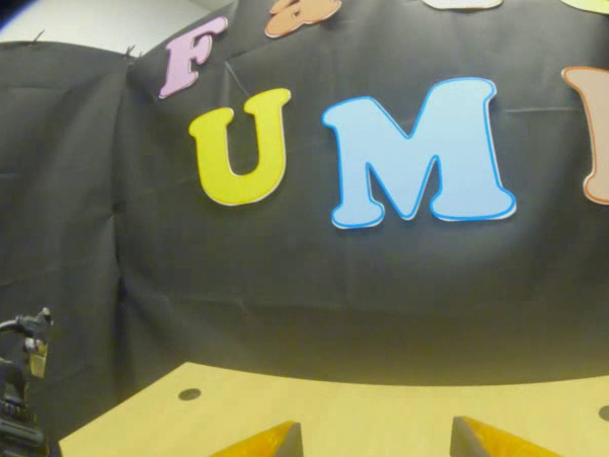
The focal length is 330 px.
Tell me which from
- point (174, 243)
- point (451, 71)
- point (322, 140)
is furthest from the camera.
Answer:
point (174, 243)

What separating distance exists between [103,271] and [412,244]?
3.023 ft

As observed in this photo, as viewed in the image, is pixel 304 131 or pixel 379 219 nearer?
pixel 379 219

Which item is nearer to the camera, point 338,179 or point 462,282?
point 462,282

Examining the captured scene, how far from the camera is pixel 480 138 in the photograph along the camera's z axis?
49.7 centimetres

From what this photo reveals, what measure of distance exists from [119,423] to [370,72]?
968 mm

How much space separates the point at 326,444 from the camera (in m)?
0.41

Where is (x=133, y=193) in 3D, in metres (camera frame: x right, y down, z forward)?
(-0.542, -0.149, 0.922)

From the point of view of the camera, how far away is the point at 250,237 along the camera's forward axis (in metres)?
0.76

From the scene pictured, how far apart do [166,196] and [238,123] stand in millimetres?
309

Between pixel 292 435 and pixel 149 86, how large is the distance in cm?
117.5

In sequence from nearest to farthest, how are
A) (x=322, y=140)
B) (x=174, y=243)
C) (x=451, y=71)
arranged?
(x=451, y=71)
(x=322, y=140)
(x=174, y=243)

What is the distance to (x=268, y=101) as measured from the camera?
0.74 meters

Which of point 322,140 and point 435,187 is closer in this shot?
point 435,187

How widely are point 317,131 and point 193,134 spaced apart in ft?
1.26

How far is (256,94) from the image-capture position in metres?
0.76

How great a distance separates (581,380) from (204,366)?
89.6 cm

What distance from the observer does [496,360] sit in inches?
19.34

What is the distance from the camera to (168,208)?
88.0cm

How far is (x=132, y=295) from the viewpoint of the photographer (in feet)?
3.05

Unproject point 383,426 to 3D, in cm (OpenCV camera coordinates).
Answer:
(12.0, 36.8, 43.4)

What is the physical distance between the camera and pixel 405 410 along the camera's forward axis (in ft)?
1.55

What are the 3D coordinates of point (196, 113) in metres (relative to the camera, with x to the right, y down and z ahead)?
(-0.319, -0.379, 0.847)
